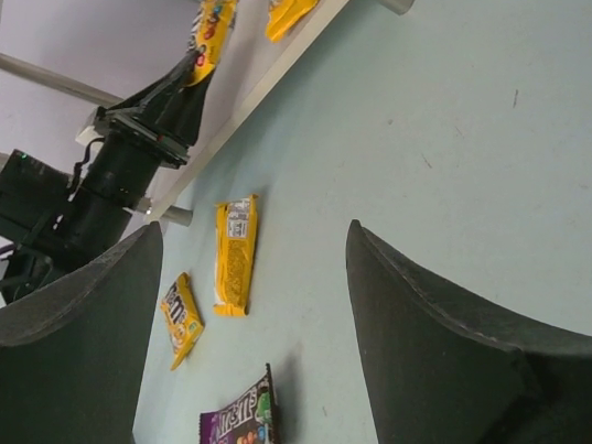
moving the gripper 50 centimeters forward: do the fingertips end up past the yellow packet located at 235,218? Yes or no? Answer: yes
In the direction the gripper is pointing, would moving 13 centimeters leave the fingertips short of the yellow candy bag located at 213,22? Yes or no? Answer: yes
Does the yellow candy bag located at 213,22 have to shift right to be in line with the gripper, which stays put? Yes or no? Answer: yes
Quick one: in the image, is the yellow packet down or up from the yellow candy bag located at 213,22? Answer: down
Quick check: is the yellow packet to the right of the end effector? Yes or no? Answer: no
